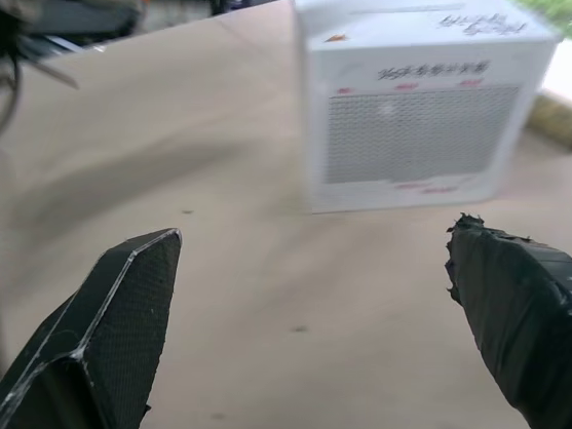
<question>Need depth of point (7, 279) from the camera. In cm, please. Round it. Digits only.</question>
<answer>30</answer>
<question>Need depth of point (98, 351) from the camera. In cm, please. Round it. Digits only.</question>
<answer>6</answer>
<question>Need depth of point (101, 368) from the camera. In cm, please. Round it. Digits only.</question>
<answer>6</answer>
<question>Need depth of point (160, 308) from the camera. In cm, please. Round it. Digits only.</question>
<answer>9</answer>
<question>Need depth of point (396, 209) from the camera. In cm, please. Round it. Digits only.</question>
<answer>35</answer>
<question>Need depth of point (92, 273) from the camera. In cm, please. Round it. Digits only.</question>
<answer>7</answer>
<question>If I'm looking through this camera, how far away is point (450, 34) in cm? Round it. Digits only.</question>
<answer>26</answer>
<question>Give an estimate of the distance between point (396, 209) and point (160, 308). In cm, please. Round it. Digits only.</question>
<answer>29</answer>
